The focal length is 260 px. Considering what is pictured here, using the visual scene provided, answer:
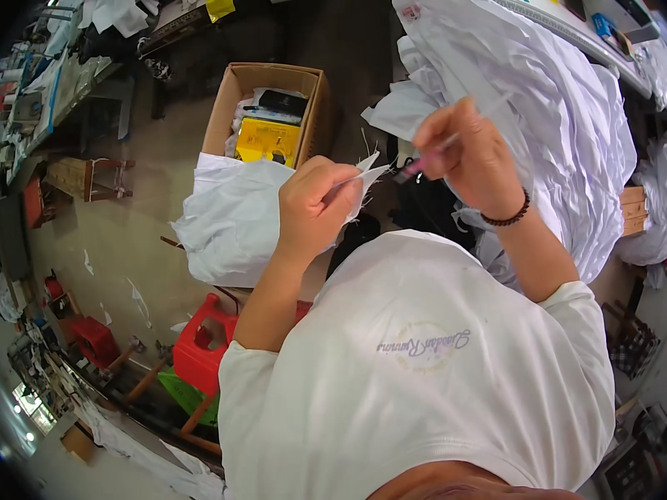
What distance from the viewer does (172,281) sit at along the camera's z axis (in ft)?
5.733

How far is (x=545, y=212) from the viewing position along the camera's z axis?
0.366 meters

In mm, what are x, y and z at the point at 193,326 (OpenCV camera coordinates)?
(-823, 446, 1297)

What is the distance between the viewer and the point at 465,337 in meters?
0.175

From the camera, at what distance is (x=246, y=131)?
2.138 ft

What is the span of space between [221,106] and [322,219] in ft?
2.052

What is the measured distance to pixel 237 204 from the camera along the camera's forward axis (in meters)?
0.578

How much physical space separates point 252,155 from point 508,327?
0.711 meters

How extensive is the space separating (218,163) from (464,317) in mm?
697

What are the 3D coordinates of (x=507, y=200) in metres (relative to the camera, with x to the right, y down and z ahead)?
(0.142, -0.040, 0.172)

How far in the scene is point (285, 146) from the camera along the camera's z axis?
0.653 m

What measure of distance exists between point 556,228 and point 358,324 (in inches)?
19.40

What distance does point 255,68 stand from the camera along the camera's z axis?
55.8 centimetres

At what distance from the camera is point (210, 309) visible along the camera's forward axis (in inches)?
53.49

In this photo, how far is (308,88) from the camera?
0.583 metres

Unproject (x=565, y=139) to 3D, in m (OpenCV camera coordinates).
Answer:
(0.384, -0.184, 0.262)
